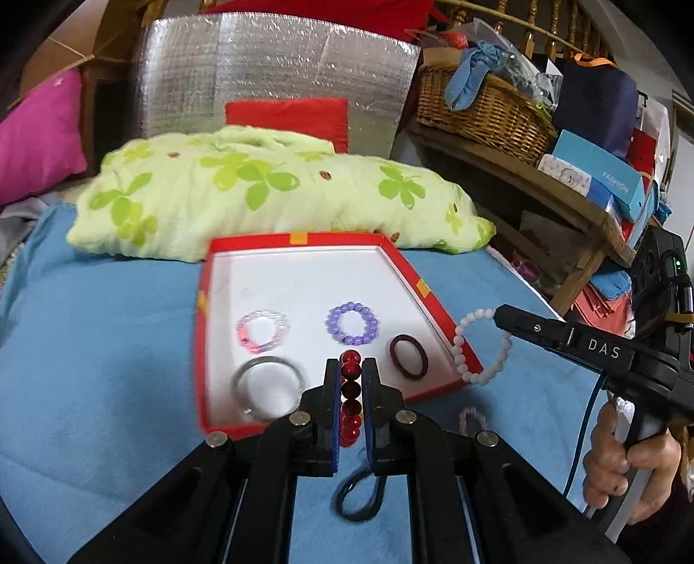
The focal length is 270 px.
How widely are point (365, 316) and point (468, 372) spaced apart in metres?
0.131

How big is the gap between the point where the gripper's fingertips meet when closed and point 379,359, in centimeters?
14.0

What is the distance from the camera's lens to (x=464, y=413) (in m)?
0.232

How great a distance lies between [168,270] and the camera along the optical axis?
30.6cm

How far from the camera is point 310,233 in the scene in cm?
37.9

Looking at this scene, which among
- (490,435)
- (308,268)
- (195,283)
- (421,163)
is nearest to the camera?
(490,435)

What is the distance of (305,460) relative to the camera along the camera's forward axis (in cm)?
6.2

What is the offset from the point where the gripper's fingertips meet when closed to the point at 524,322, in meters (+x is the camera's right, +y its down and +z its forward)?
(0.125, -0.017, 0.027)

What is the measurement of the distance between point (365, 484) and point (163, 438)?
16.7cm

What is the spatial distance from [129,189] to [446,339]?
47.5 cm

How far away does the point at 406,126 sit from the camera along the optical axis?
0.883m

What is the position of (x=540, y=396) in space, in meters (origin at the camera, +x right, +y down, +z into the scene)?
(0.253, 0.129, 0.262)

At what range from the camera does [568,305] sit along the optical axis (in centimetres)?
57.2

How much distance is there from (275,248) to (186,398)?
0.243m

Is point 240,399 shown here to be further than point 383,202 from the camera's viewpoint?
No

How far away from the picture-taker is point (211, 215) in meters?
0.308

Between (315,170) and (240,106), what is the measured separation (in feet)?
1.978

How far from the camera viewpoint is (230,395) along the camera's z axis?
0.201m

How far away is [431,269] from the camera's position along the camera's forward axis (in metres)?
0.441

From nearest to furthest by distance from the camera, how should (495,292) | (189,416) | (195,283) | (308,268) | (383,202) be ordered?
(189,416) → (195,283) → (308,268) → (383,202) → (495,292)

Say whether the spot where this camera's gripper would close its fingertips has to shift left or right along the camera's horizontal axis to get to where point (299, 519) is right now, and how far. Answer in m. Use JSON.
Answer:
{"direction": "left", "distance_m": 0.034}

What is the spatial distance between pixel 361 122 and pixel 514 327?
0.931 m

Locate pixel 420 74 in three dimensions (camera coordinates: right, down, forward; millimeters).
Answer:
(268, -813, 687)

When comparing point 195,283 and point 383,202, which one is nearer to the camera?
point 195,283

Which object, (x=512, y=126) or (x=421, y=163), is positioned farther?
(x=421, y=163)

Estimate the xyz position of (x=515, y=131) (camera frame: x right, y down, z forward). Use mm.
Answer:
(478, -471, 530)

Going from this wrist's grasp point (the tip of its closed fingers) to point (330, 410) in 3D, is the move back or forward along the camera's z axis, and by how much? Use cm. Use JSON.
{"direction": "back", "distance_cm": 5.2}
